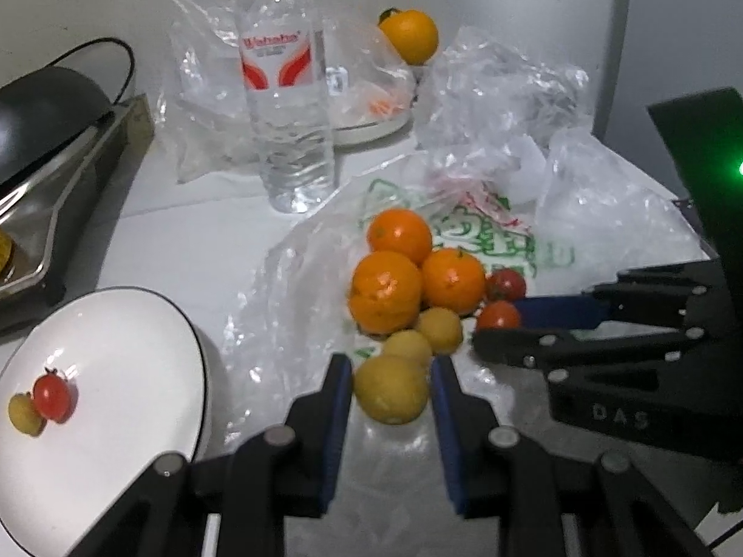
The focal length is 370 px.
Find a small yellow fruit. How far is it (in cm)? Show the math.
Pixel: (389, 384)
Endpoints: (391, 355), (391, 424)
Size in the image = 424 - 355 = 69 px
Actual size ≈ 2.3 cm
Distance from the camera = focal length * actual size / size in the image = 370 * 2.3 / 69 = 12.3 cm
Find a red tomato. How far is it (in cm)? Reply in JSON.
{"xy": [504, 286], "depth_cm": 20.8}
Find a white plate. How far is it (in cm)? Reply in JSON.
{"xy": [125, 349], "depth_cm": 18.7}
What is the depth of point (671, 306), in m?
0.136
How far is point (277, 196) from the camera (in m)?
0.299
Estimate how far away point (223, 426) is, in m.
0.166
